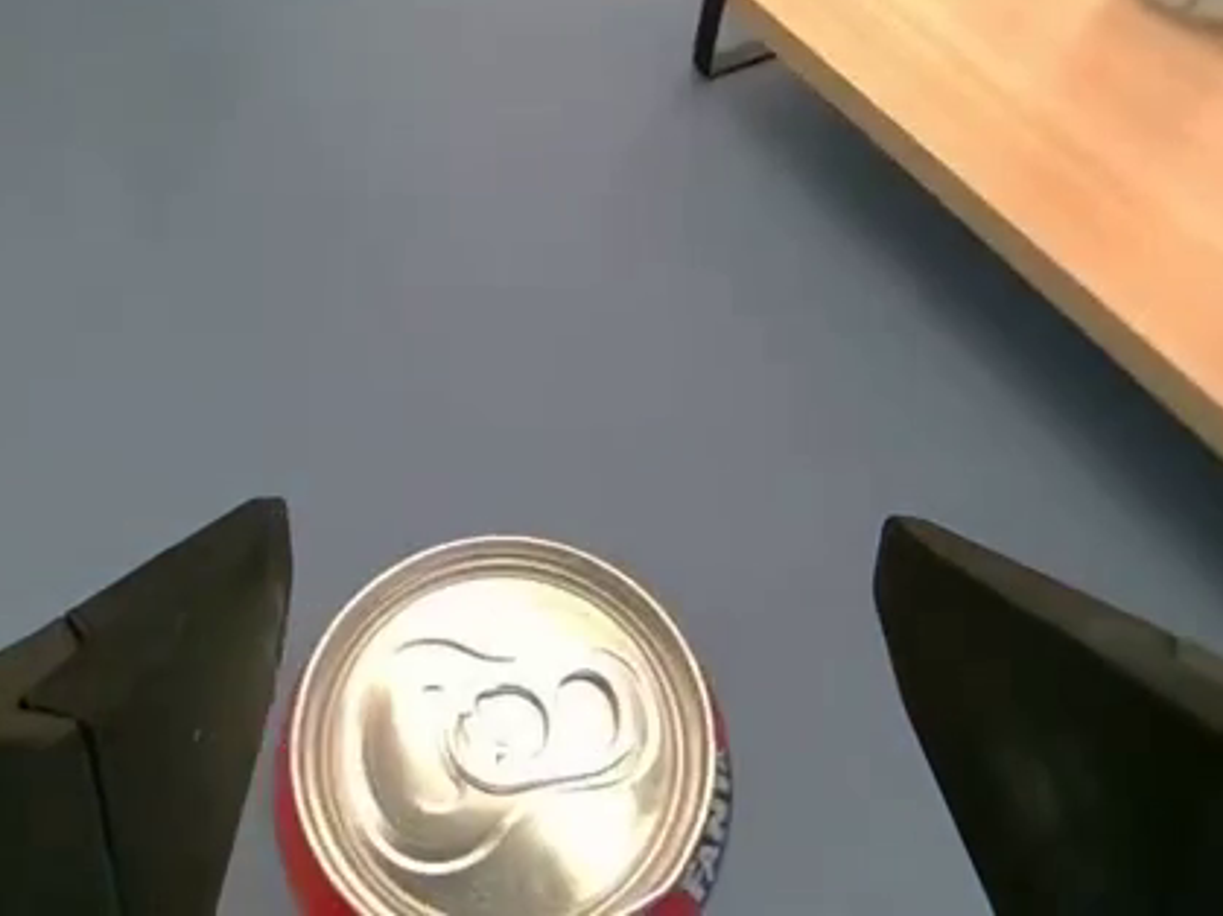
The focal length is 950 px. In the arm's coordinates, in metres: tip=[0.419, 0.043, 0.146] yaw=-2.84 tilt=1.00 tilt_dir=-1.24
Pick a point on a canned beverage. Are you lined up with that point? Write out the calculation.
Canned beverage: pixel (506, 754)
Where the gripper would land if it went straight down: (592, 637)
Offset right in the image: about -0.012 m
Offset up in the image: about -0.015 m
Image right, in the arm's axes = (cos(yaw), sin(yaw)) = (cos(-2.84), sin(-2.84)) = (-0.955, -0.297)
Image up, in the arm's axes = (-sin(yaw), cos(yaw)) = (0.297, -0.955)
Move = offset right * image right + offset up * image up = -0.012 * (-0.955, -0.297) + (-0.015) * (0.297, -0.955) = (0.007, 0.018) m
Goal = tip + move = (0.419, 0.043) + (0.007, 0.018) = (0.426, 0.061) m
Length of the move = sqrt(0.007^2 + 0.018^2) = 0.019 m
Lined up (within 0.02 m)? 0.019 < 0.02, so yes
